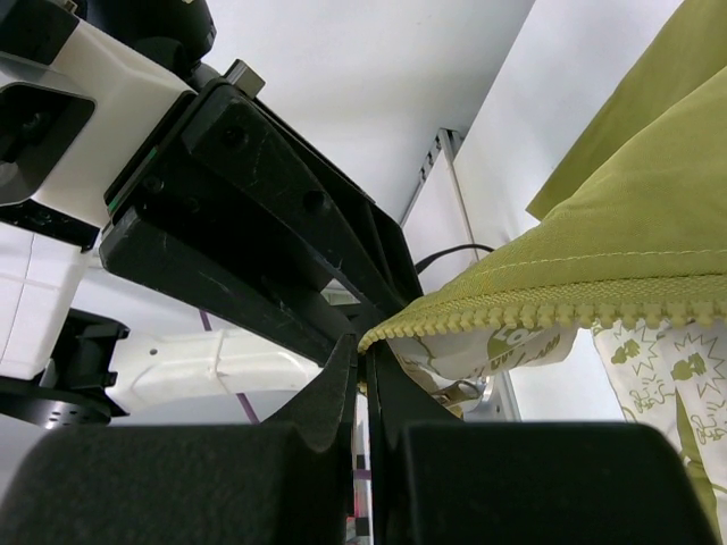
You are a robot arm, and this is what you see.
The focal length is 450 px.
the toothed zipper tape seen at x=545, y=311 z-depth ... 10 cm.
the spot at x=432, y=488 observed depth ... 3 cm.
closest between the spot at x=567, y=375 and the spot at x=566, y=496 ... The spot at x=566, y=496.
